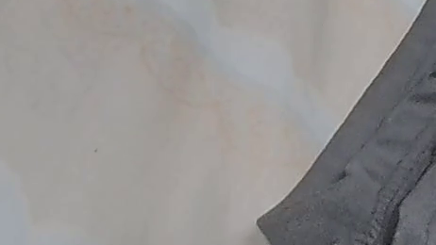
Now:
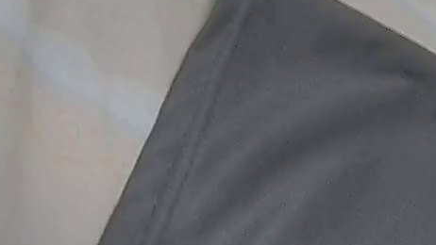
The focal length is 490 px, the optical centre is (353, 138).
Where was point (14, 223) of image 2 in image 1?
[323, 33]
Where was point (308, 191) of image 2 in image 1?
out of view
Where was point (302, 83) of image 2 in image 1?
out of view
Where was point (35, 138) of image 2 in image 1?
out of view
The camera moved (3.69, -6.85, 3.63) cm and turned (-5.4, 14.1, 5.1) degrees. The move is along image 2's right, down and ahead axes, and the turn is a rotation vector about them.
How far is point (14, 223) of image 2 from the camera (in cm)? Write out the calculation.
In image 1: (323, 33)
Lens distortion: too large to triangulate
Depth by eye: about 11.1 cm
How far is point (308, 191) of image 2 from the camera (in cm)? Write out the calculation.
In image 1: out of view, so can't triangulate
Depth by eye: about 17.1 cm
